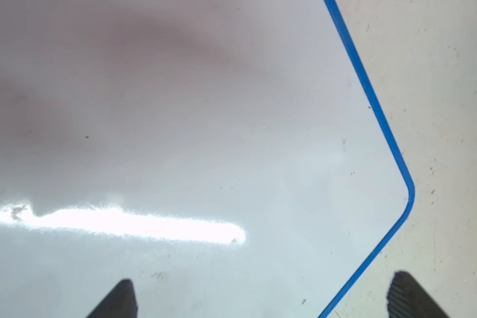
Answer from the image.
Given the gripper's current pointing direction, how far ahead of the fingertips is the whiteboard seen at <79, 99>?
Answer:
5.6 centimetres
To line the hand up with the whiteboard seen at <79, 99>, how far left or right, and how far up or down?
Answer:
6.9 centimetres to the left and 3.4 centimetres up
